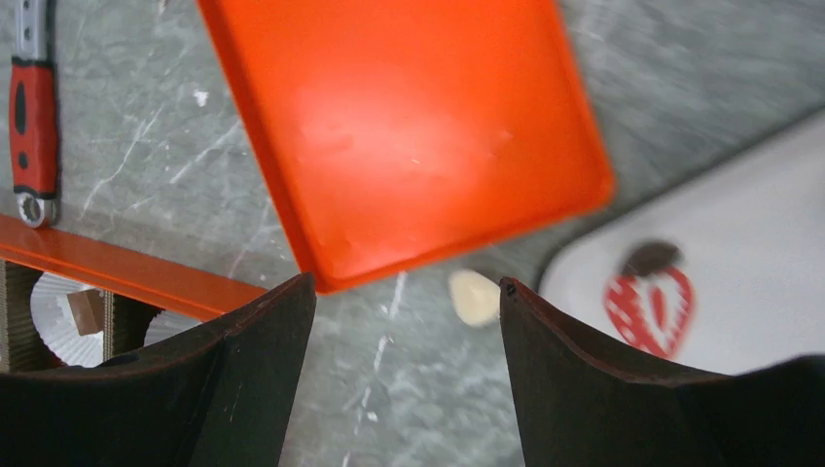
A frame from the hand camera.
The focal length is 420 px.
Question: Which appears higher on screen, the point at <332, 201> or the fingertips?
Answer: In the photo, the point at <332, 201> appears higher than the fingertips.

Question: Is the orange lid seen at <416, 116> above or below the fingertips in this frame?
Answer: The orange lid seen at <416, 116> appears above the fingertips in the frame.

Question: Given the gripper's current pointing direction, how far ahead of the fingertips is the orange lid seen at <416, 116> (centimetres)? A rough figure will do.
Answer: To be level with the orange lid seen at <416, 116>, the gripper must still advance 14 cm.

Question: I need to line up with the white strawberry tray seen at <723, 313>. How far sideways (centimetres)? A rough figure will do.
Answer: To be in line with the white strawberry tray, the fingertips should slide 17 cm right.

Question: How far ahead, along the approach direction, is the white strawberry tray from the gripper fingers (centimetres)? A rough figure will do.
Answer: In the pointing direction, the distance still to close between the jaws and the white strawberry tray is 3 cm.

